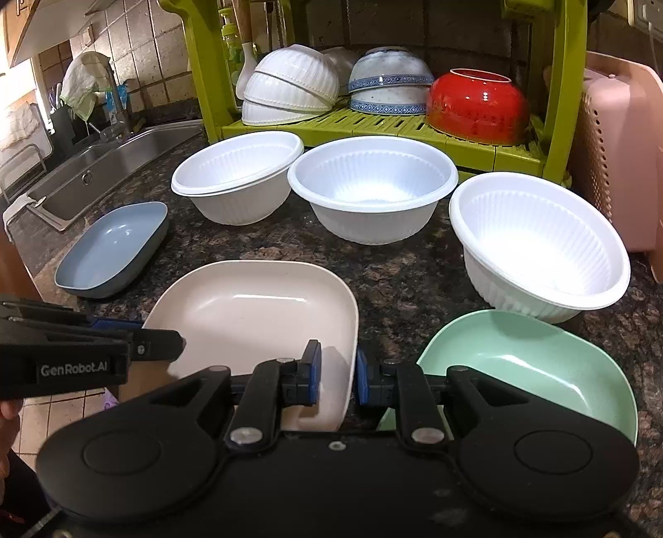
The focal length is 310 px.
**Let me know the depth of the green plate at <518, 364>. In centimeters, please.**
approximately 14.9 cm

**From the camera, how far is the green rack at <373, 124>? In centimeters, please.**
approximately 32.1 cm

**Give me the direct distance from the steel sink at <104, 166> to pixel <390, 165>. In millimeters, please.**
approximately 868 mm

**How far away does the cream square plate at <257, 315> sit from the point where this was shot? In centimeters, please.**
approximately 17.9 cm

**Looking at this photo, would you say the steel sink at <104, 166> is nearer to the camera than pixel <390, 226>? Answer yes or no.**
no

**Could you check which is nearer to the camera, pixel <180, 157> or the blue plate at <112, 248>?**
the blue plate at <112, 248>

